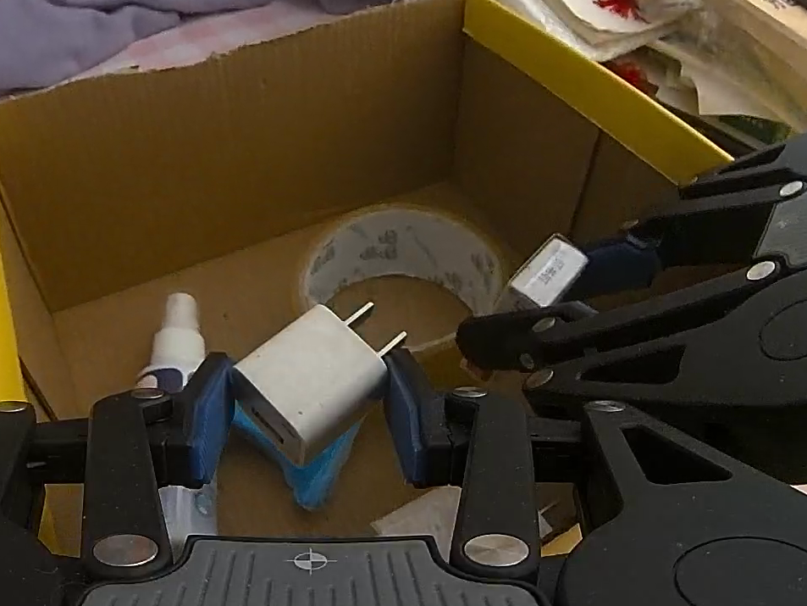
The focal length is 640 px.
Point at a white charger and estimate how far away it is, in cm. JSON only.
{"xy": [312, 386], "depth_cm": 13.2}
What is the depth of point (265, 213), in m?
0.308
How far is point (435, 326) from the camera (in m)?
0.280
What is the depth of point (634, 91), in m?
0.214
